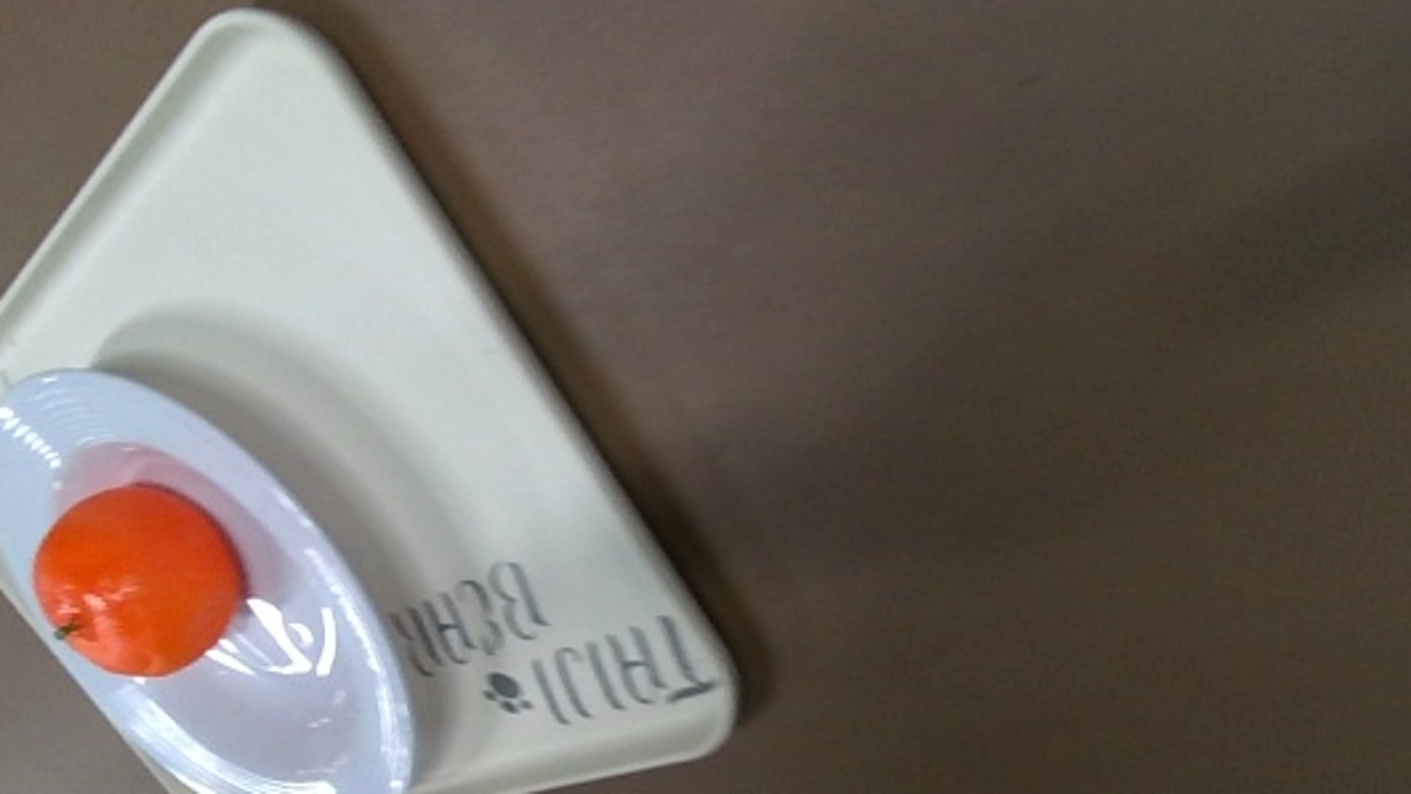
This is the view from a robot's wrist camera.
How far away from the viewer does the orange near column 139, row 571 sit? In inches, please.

15.0 inches.

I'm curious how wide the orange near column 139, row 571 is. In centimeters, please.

7.3 centimeters.

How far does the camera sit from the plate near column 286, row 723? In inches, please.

18.8 inches.

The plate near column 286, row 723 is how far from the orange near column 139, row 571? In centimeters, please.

12.3 centimeters.

